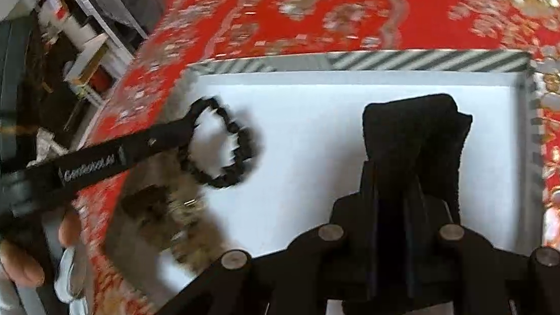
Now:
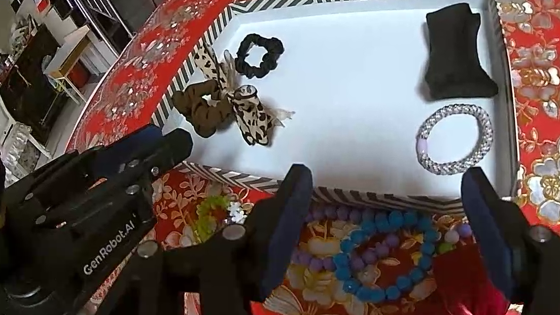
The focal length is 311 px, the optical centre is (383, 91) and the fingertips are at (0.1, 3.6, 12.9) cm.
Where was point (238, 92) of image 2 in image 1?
[185, 208]
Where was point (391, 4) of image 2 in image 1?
[383, 78]
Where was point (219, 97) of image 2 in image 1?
[166, 212]
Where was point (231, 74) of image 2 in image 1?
[183, 182]
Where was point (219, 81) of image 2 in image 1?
[168, 192]
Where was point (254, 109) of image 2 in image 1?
[194, 233]
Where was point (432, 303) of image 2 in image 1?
out of view
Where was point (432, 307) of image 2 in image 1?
out of view
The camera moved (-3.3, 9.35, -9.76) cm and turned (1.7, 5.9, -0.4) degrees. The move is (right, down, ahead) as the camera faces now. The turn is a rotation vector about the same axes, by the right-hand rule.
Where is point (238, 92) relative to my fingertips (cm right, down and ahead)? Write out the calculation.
Same point in image 1: (185, 208)
Lens distortion: too large to triangulate
Depth by eye ≈ 24.3 cm
Right of the camera ≈ -12.3 cm
Down from the camera ≈ 0.1 cm
From the fingertips = (right, down, depth) − fingertips = (-12.3, 0.1, 24.3) − (0.1, 3.6, 12.9) = (-12.4, -3.5, 11.4) cm
Is that point where the fingertips would close? no
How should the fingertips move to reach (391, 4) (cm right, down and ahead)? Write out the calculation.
Same point in image 1: (383, 78)
Lens distortion: small
Corrected for the turn = (383, 78) rotated by (-1.7, -5.9, 0.4) degrees = (351, 87)
Shift in y = 87 − 4 = 83 px
Pixels from centre = 87 − 91 = -4 px
Depth = (focal length × move down − pixels from centre × move ahead) / shift = (311 × 9.35 − (-4) × (-9.76)) / 83 = (2907.85 − 39.04) / 83 = 2868.81 / 83 = 34.6 cm
Right of the camera ≈ 0.9 cm
Down from the camera ≈ -9.9 cm
From the fingertips = (right, down, depth) − fingertips = (0.9, -9.9, 34.6) − (0.1, 3.6, 12.9) = (0.8, -13.5, 21.7) cm
Is that point where the fingertips would close? no
